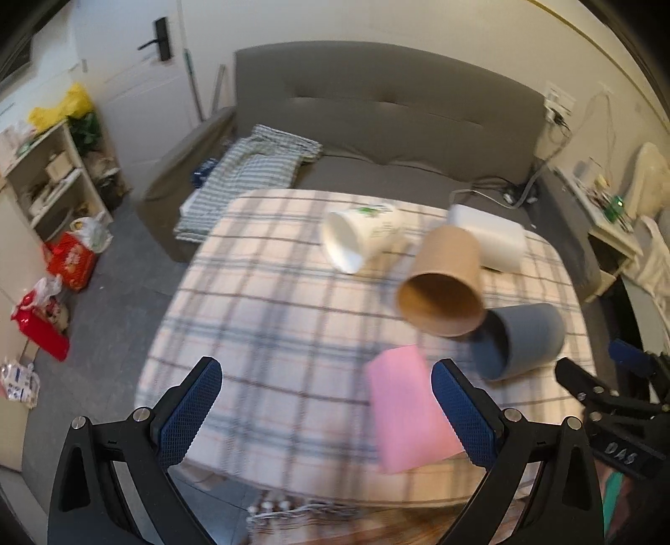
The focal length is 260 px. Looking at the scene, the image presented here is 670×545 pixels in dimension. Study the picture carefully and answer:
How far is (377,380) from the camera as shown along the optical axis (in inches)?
7.50

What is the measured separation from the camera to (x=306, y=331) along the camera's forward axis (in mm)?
254

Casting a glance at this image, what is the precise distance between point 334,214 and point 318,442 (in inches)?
8.67

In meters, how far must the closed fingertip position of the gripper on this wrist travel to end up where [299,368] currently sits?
0.112

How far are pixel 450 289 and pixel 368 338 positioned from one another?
111 millimetres

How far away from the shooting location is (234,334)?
0.251 metres

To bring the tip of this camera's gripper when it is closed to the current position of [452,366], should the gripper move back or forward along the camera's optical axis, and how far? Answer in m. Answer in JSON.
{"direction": "back", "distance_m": 0.035}

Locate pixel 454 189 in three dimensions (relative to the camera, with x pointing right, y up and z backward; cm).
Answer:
(43.4, 33.0, -74.8)

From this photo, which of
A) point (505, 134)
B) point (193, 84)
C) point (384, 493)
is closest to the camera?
point (384, 493)

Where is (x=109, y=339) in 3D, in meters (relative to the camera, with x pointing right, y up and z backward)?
(-0.880, -0.210, -0.759)

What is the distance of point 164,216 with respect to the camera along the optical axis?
0.652 meters

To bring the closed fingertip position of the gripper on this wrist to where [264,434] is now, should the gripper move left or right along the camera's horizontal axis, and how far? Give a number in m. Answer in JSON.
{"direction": "left", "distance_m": 0.053}

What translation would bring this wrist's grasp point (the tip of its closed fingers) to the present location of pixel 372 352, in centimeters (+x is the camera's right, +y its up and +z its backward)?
(4.6, -2.8, -11.1)

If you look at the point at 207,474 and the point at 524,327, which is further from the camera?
the point at 207,474

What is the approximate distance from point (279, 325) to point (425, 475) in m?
0.205

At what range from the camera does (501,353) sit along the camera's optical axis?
0.756 ft

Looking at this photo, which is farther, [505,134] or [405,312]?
[505,134]

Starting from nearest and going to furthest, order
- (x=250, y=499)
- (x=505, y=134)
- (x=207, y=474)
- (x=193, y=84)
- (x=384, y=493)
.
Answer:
1. (x=384, y=493)
2. (x=207, y=474)
3. (x=250, y=499)
4. (x=505, y=134)
5. (x=193, y=84)

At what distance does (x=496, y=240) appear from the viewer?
25.6cm

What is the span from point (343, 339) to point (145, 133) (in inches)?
63.35

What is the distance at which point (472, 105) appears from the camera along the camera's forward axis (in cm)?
59.0

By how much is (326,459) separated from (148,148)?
171.7 cm

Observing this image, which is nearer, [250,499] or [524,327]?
[524,327]

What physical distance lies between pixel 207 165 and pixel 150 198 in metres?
0.240

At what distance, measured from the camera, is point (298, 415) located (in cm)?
20.6

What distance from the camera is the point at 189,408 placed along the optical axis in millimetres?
75

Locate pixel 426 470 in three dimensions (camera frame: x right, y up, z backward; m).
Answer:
(0.088, -0.160, -0.172)
